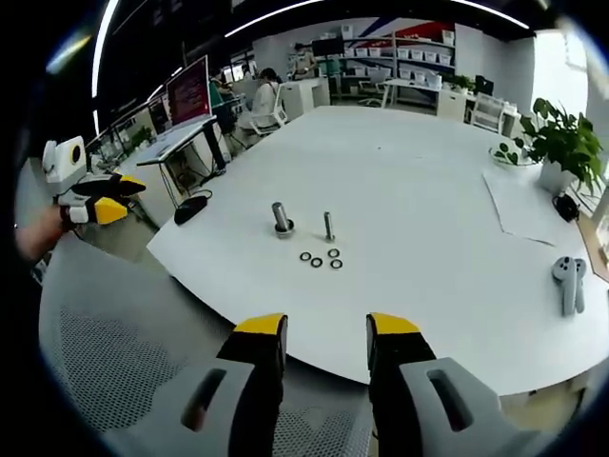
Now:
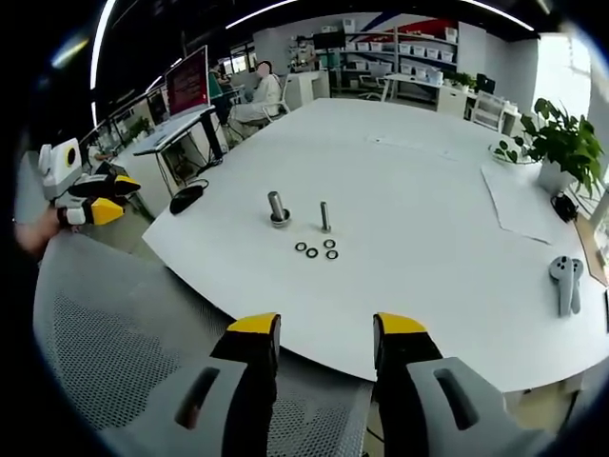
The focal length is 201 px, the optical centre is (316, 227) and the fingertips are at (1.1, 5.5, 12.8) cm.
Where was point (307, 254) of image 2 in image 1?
[311, 263]
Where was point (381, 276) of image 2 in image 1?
[383, 284]
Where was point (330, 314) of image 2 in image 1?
[335, 323]
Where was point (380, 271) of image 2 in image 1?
[383, 279]
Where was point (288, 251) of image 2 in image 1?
[293, 261]
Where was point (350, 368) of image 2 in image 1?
[355, 376]
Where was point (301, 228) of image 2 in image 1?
[305, 238]
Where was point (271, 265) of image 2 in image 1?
[276, 274]
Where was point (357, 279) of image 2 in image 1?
[360, 288]
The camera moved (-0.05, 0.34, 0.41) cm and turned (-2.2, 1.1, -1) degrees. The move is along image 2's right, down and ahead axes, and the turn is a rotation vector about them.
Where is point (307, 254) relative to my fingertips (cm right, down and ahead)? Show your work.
In image 1: (311, 263)
Lens distortion: small
With the camera's turn undone = (311, 263) rotated by (2.2, -1.1, 1) degrees = (307, 255)
Disparity in y = 255 - 254 = 1 px, too small to triangulate
Depth ≈ 31.6 cm
Right of the camera = (x - centre x) * depth / focal length = (307 - 316) * 31.6 / 201 = -1.4 cm
Down from the camera = (y - centre y) * depth / focal length = (254 - 227) * 31.6 / 201 = 4.2 cm
From the fingertips = (right, down, depth) - fingertips = (-1.4, 4.2, 31.6) - (1.1, 5.5, 12.8) = (-2.5, -1.3, 18.8) cm
Between the fingers? no
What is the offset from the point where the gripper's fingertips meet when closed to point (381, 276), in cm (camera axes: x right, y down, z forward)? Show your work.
In image 1: (383, 284)
Lens distortion: small
With the camera's turn undone = (383, 284) rotated by (2.2, -1.1, 1) degrees = (377, 277)
Disparity in x = 377 - 381 = -4 px, too small to triangulate
Depth ≈ 27.4 cm
Right of the camera ≈ 9.4 cm
Down from the camera ≈ 7.1 cm
From the fingertips = (right, down, depth) - fingertips = (9.4, 7.1, 27.4) - (1.1, 5.5, 12.8) = (8.3, 1.6, 14.6) cm
Between the fingers? no
